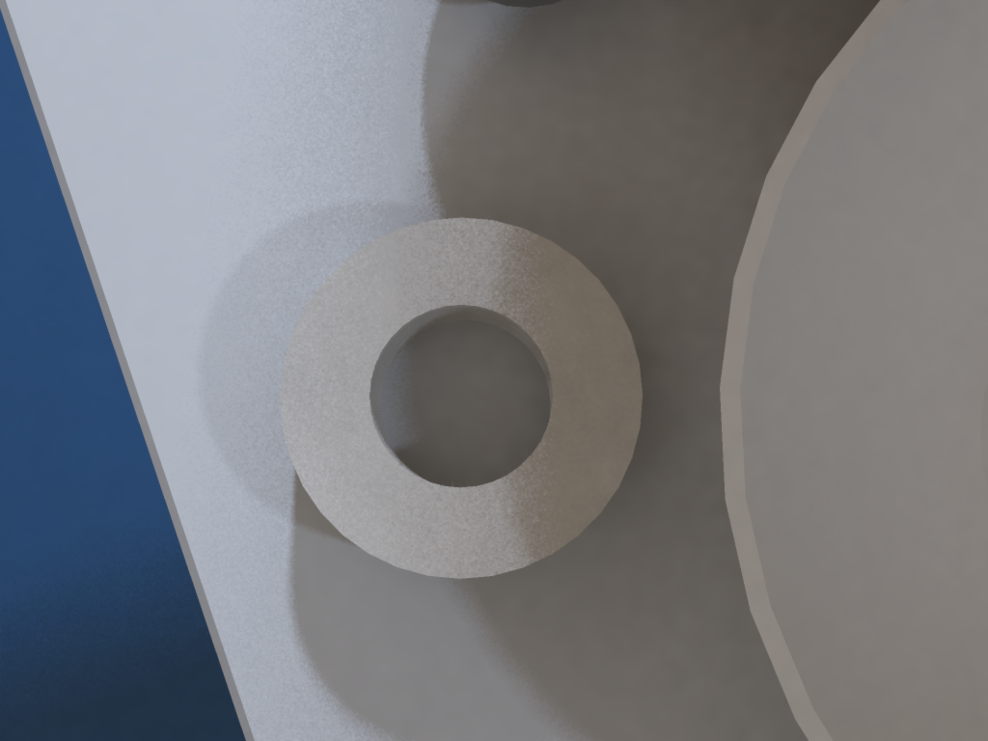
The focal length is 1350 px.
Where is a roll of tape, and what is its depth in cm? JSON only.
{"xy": [416, 301], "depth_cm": 23.7}
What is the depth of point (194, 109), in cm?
26.1
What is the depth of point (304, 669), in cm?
24.9
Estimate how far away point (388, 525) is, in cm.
23.3
